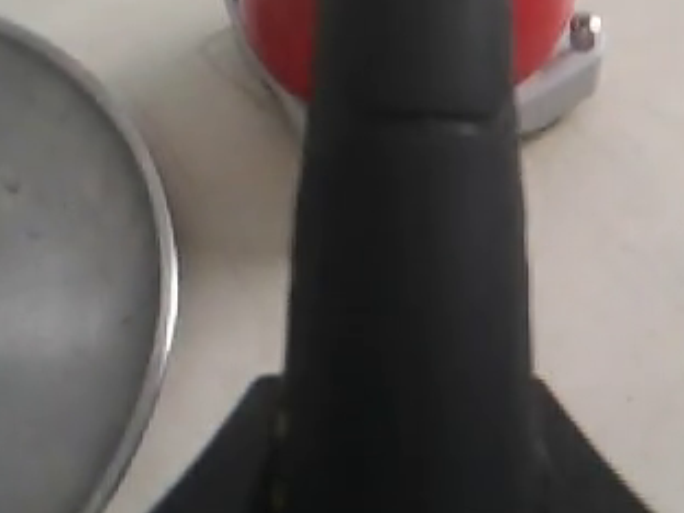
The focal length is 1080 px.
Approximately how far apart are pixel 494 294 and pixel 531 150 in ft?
0.752

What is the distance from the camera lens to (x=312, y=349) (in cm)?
8.3

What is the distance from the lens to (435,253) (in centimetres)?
8.2

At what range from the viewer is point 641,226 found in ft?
0.965

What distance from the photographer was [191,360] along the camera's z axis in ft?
0.954

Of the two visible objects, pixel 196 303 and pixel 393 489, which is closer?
pixel 393 489

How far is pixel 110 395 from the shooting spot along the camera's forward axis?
278 millimetres

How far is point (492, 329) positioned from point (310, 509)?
0.019 m

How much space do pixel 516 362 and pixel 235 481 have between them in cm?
2.5

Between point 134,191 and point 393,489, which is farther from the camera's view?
point 134,191

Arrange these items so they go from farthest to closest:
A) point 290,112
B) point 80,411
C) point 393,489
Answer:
point 290,112 → point 80,411 → point 393,489

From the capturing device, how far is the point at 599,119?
0.308m

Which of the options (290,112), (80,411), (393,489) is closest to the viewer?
(393,489)

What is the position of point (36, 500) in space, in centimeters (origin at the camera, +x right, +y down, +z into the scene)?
(-7.4, 5.8, 27.3)

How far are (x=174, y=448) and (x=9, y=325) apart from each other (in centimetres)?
5.6

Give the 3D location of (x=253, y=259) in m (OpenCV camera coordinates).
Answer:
(-0.024, 0.001, 0.300)

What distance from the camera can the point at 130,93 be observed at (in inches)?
12.89

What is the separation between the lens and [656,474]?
0.879 feet

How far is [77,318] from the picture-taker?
29.1 centimetres

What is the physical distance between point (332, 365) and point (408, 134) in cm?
1.9

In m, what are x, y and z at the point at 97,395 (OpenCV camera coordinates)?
(-0.061, 0.035, 0.280)

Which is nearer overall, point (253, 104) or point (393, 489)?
point (393, 489)
